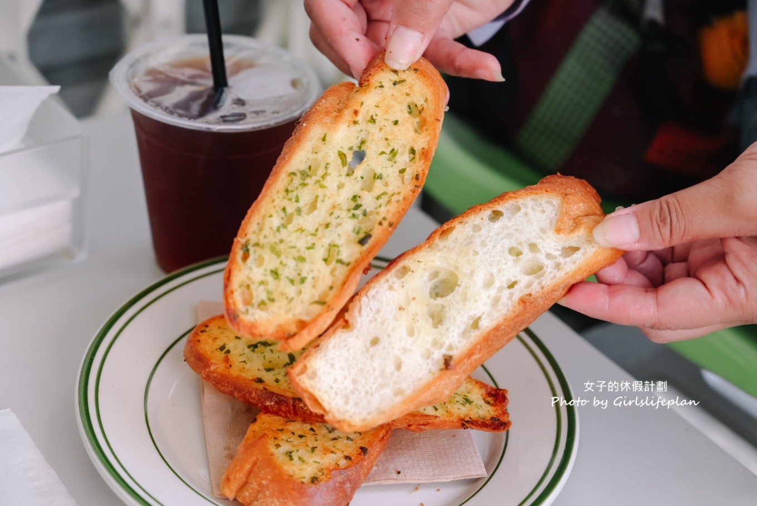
- The length of the paper napkin at 390,463 is what?
1. 20.4 centimetres 2. 11.9 centimetres
- 2. 11.9 centimetres
- From the camera, how far is the plastic cup?
1. 47.7 centimetres 2. 24.3 centimetres
- 1. 47.7 centimetres
- What is the longest dimension of the plastic cup lid?
1. 2.0 centimetres 2. 0.9 centimetres 3. 4.4 centimetres 4. 9.8 centimetres
- 4. 9.8 centimetres
